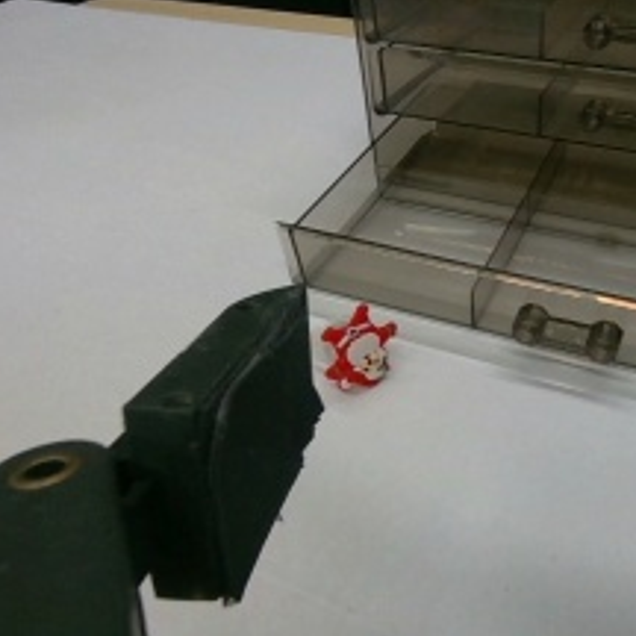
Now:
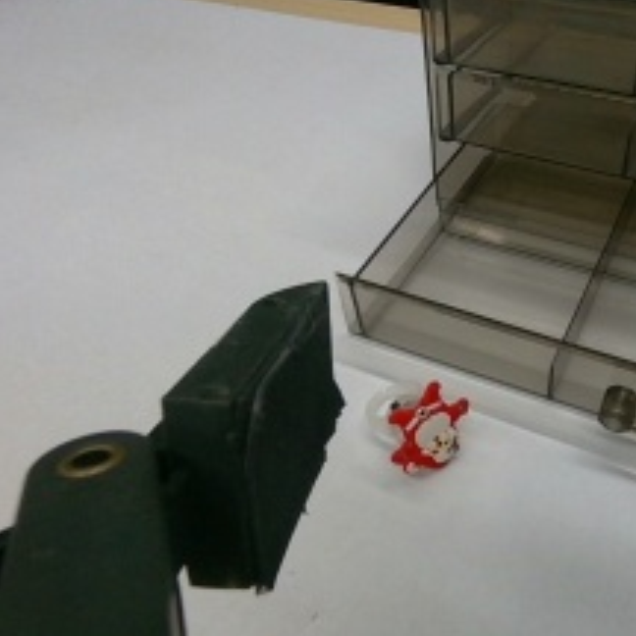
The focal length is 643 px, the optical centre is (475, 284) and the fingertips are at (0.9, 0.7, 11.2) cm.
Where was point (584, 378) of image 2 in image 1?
[503, 308]
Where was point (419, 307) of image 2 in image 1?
[354, 248]
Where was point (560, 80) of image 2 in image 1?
[475, 49]
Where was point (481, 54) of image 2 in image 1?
[408, 30]
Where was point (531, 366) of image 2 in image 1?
[455, 302]
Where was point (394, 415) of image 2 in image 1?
[326, 333]
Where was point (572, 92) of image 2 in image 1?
[485, 59]
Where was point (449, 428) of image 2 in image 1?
[378, 348]
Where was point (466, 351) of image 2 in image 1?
[398, 293]
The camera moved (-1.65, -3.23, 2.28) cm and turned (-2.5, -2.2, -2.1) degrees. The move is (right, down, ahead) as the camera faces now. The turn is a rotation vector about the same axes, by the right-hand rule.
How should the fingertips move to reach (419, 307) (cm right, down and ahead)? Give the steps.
Match in image 1: (354, 248)
Lens distortion: small
With the camera's turn undone = (354, 248) rotated by (2.5, 2.2, 2.1) degrees = (381, 216)
Shift in y = 216 - 307 = -91 px
Pixels from centre = 216 - 284 = -68 px
Depth = (focal length × move down - pixels from centre × move ahead) / shift = (643 × (-3.23) - (-68) × 2.28) / (-91) = (-2076.89 - (-155.04)) / (-91) = -1921.85 / (-91) = 21.1 cm
Right of the camera = (x - centre x) × depth / focal length = (419 - 475) × 21.1 / 643 = -1.8 cm
Down from the camera = (y - centre y) × depth / focal length = (307 - 284) × 21.1 / 643 = 0.8 cm
From the fingertips = (right, down, depth) - fingertips = (-1.8, 0.8, 21.1) - (0.9, 0.7, 11.2) = (-2.7, 0.1, 9.9) cm
Between the fingers? no
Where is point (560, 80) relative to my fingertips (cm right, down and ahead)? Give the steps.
Match in image 1: (475, 49)
Lens distortion: small
With the camera's turn undone = (475, 49) rotated by (2.5, 2.2, 2.1) degrees = (509, 17)
Shift in y = 17 - 80 = -63 px
Pixels from centre = 17 - 284 = -267 px
Depth = (focal length × move down - pixels from centre × move ahead) / shift = (643 × (-3.23) - (-267) × 2.28) / (-63) = (-2076.89 - (-608.76)) / (-63) = -1468.13 / (-63) = 23.3 cm
Right of the camera = (x - centre x) × depth / focal length = (560 - 475) × 23.3 / 643 = 3.1 cm
Down from the camera = (y - centre y) × depth / focal length = (80 - 284) × 23.3 / 643 = -7.4 cm
From the fingertips = (right, down, depth) - fingertips = (3.1, -7.4, 23.3) - (0.9, 0.7, 11.2) = (2.2, -8.1, 12.1) cm
Between the fingers? no
